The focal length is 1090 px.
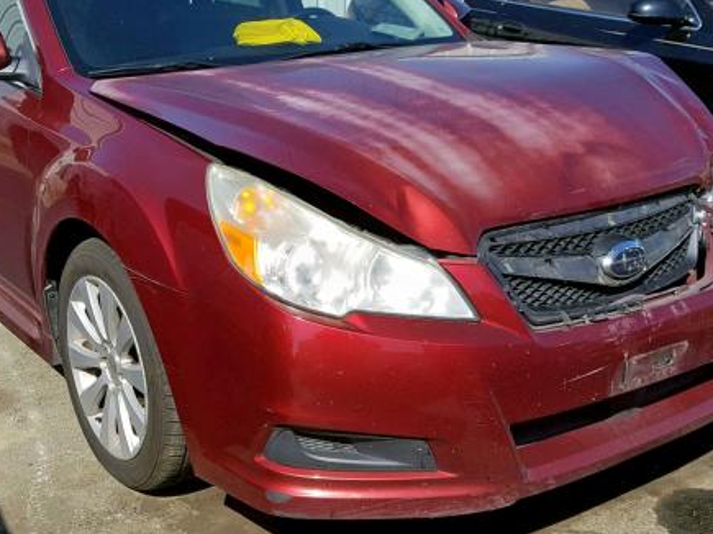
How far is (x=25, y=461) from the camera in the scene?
11.2 ft

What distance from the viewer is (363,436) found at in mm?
2548

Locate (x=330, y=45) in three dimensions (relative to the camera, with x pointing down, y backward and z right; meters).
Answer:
(-0.77, -3.75, -0.09)

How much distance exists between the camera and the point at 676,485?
3309mm

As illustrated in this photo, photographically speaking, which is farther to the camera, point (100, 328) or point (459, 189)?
point (100, 328)

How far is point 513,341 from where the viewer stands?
8.21 feet

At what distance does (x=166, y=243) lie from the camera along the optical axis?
269 cm

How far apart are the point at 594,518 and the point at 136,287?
144cm

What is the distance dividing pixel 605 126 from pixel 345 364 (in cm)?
104

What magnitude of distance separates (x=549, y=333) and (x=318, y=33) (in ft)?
5.56

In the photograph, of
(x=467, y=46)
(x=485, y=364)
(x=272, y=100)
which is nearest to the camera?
(x=485, y=364)

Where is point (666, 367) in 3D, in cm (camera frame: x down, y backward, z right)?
(26, -281, 79)

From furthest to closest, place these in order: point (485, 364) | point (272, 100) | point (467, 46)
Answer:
point (467, 46) → point (272, 100) → point (485, 364)

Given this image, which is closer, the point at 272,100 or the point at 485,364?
the point at 485,364

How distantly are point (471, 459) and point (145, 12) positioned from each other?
1.94 meters

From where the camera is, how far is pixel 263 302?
2.47 m

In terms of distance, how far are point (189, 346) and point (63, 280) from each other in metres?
0.76

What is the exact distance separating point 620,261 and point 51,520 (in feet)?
5.68

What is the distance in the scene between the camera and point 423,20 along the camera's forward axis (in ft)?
13.7

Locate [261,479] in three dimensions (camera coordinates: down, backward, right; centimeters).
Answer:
(50, -259, -23)

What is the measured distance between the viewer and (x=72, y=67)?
332 cm

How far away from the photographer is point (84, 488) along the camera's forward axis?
3261 millimetres
